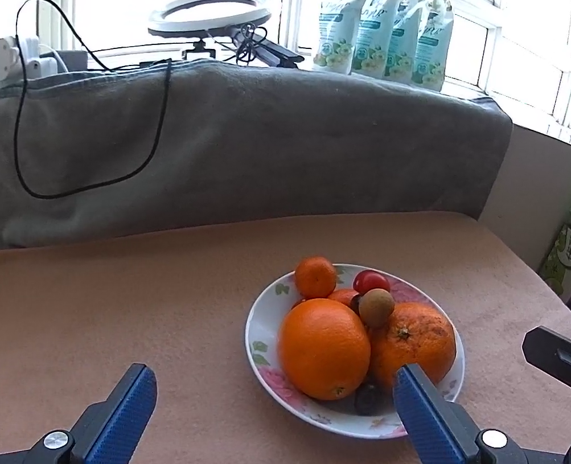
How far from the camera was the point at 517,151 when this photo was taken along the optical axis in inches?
19.82

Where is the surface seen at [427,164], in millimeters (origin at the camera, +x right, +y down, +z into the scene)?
(197, -98, 457)

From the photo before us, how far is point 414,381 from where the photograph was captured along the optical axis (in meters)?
0.098

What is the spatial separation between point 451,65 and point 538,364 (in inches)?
57.85

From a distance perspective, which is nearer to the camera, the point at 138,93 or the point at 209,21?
the point at 138,93

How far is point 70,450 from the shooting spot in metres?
0.060

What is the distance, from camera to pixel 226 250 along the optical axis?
385 millimetres

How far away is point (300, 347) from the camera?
219 mm

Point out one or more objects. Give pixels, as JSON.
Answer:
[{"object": "black cable", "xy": [48, 196]}]

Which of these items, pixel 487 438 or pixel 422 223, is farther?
pixel 422 223

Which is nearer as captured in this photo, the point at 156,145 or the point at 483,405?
the point at 483,405

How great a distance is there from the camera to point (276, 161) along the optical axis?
37.9 cm

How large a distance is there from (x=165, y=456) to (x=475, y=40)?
1.663 metres

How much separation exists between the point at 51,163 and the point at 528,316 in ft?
1.836

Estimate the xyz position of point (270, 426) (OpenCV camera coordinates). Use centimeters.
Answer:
(-1.0, 13.4, 21.6)

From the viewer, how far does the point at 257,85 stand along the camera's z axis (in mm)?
339

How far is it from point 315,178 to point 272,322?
0.196m

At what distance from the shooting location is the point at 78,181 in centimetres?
32.3
